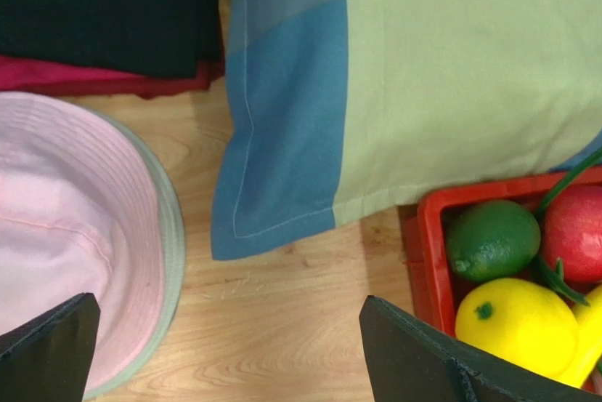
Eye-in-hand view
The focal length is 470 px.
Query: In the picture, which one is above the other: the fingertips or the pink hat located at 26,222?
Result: The pink hat located at 26,222
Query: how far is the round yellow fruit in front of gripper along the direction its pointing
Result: Approximately 91 mm
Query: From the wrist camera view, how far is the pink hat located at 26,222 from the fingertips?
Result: Approximately 183 mm
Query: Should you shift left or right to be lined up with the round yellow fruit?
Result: Right
